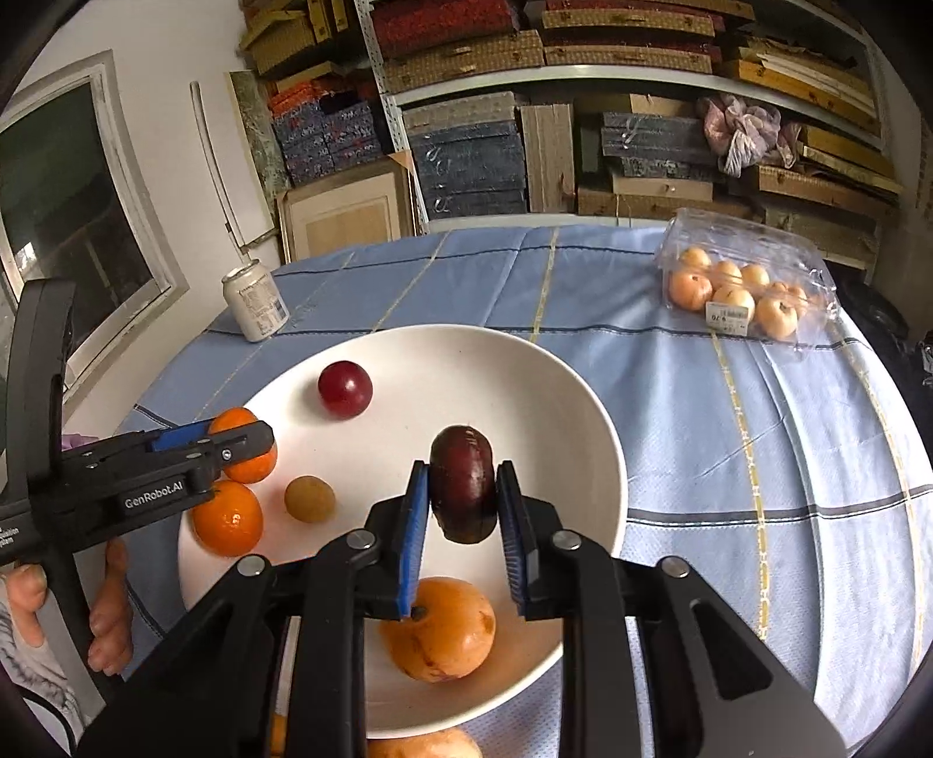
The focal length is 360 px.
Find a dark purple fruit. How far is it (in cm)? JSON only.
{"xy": [463, 473], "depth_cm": 10.5}
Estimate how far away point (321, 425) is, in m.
0.246
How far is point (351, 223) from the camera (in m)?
1.218
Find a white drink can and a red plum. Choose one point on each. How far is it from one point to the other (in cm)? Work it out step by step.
White drink can: at (255, 306), depth ~ 36.3 cm
Red plum: at (344, 387), depth ~ 22.9 cm
Gap across the image ~ 18.8 cm
Depth gap = 36.3 - 22.9 = 13.4 cm
Straight-line distance = sqrt(gap across the image**2 + depth gap**2) = sqrt(18.8**2 + 13.4**2) = 23.1 cm
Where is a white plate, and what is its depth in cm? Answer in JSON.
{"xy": [525, 373], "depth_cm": 21.9}
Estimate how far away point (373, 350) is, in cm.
26.6
